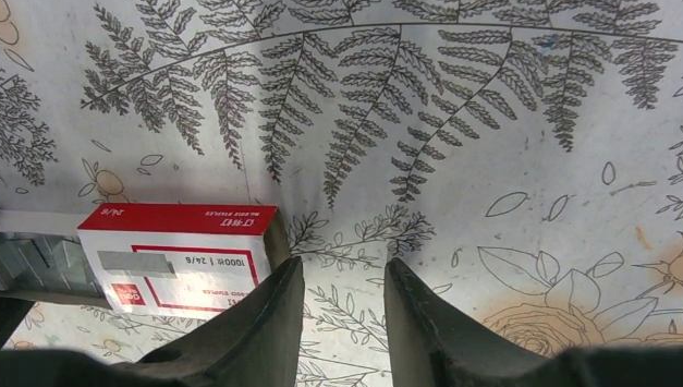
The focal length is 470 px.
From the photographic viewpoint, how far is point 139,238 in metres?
0.149

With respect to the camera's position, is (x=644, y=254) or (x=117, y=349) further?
(x=117, y=349)

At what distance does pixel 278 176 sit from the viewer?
0.469 ft

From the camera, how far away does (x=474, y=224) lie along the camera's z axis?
0.136 meters

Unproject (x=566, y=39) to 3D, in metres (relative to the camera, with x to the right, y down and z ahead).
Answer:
(0.050, -0.034, 0.106)

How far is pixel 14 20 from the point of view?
5.39 inches

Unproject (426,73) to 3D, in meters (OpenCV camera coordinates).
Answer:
(0.021, -0.029, 0.117)

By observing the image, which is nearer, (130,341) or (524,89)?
(524,89)

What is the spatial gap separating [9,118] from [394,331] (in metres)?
0.143

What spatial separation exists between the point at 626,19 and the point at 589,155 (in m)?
0.032

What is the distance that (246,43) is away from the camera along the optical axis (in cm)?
12.4

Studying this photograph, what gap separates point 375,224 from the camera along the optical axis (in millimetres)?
144

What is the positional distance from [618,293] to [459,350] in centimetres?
8.8

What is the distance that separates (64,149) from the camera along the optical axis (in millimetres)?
158

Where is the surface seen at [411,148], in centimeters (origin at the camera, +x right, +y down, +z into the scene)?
(1.9, -1.2, 12.8)

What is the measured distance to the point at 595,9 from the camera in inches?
3.98

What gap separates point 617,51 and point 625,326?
8.5cm

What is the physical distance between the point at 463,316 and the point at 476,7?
0.068m

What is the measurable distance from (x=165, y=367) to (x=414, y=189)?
87 millimetres

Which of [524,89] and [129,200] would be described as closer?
[524,89]

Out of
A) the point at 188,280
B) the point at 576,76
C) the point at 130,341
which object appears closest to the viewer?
the point at 576,76

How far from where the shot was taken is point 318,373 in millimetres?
188

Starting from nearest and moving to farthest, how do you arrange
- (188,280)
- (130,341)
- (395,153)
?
(395,153) → (188,280) → (130,341)
